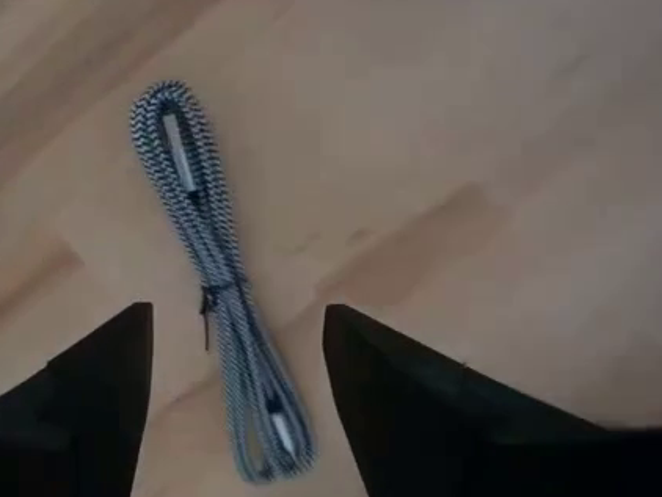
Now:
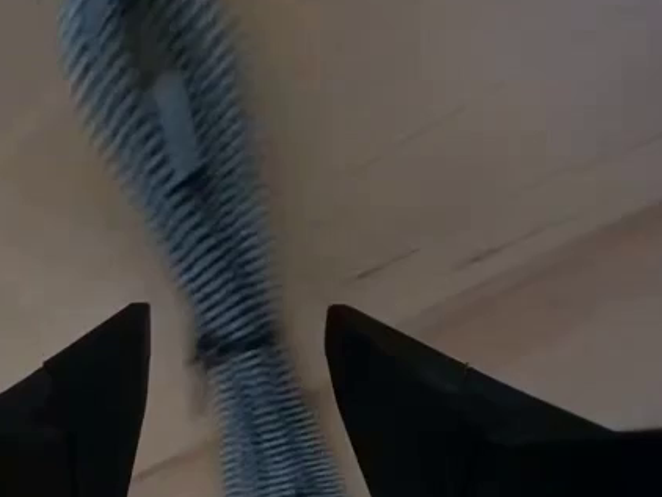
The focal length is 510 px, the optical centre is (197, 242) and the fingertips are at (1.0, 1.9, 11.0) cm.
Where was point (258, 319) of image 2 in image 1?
[235, 270]
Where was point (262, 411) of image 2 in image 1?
[247, 338]
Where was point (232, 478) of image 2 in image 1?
[232, 395]
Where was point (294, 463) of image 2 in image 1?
[270, 376]
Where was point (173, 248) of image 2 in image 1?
[183, 231]
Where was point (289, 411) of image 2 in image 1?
[264, 338]
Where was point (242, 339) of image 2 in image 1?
[232, 288]
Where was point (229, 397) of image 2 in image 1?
[224, 327]
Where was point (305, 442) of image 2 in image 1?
[277, 359]
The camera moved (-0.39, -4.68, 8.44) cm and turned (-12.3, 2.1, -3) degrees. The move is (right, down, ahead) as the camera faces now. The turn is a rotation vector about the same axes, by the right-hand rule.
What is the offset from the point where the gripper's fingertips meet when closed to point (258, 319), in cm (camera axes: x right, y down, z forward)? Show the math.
Match in image 1: (235, 270)
Lens distortion: small
Without the rotation = (235, 270) rotated by (12.3, -2.1, 3) degrees = (218, 161)
Disparity in y = 161 - 319 = -158 px
Pixels from centre = 161 - 242 = -81 px
Depth = (focal length * move down - pixels from centre * move ahead) / disparity = (510 * (-4.68) - (-81) * 8.44) / (-158) = (-2386.8 - (-683.64)) / (-158) = -1703.16 / (-158) = 10.8 cm
Right of the camera = (x - centre x) * depth / focal length = (258 - 197) * 10.8 / 510 = 1.3 cm
Down from the camera = (y - centre y) * depth / focal length = (319 - 242) * 10.8 / 510 = 1.6 cm
Offset = (right, down, depth) - fingertips = (1.3, 1.6, 10.8) - (1.0, 1.9, 11.0) = (0.3, -0.3, -0.2) cm
Between the fingers? yes
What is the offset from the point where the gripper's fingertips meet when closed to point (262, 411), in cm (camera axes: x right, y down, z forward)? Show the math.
Match in image 1: (247, 338)
Lens distortion: small
Without the rotation = (247, 338) rotated by (12.3, -2.1, 3) degrees = (225, 229)
Disparity in y = 229 - 411 = -182 px
Pixels from centre = 229 - 242 = -13 px
Depth = (focal length * move down - pixels from centre * move ahead) / disparity = (510 * (-4.68) - (-13) * 8.44) / (-182) = (-2386.8 - (-109.72)) / (-182) = -2277.08 / (-182) = 12.5 cm
Right of the camera = (x - centre x) * depth / focal length = (262 - 197) * 12.5 / 510 = 1.6 cm
Down from the camera = (y - centre y) * depth / focal length = (411 - 242) * 12.5 / 510 = 4.1 cm
Offset = (right, down, depth) - fingertips = (1.6, 4.1, 12.5) - (1.0, 1.9, 11.0) = (0.6, 2.2, 1.5) cm
Between the fingers? no
